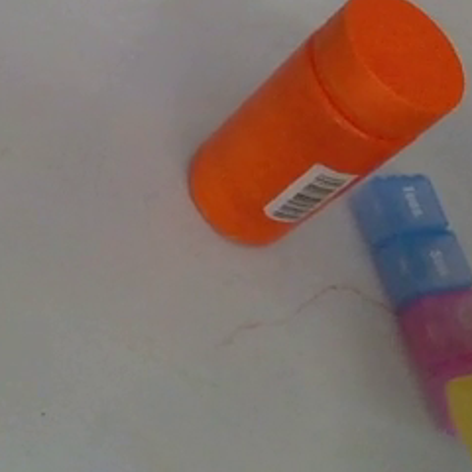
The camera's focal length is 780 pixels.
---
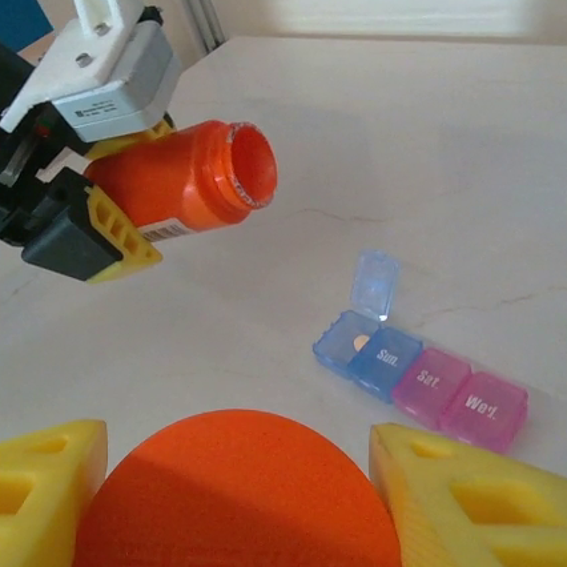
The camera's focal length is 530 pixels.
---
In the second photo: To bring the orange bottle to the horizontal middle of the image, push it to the right.
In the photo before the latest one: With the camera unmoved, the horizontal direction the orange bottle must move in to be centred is left.
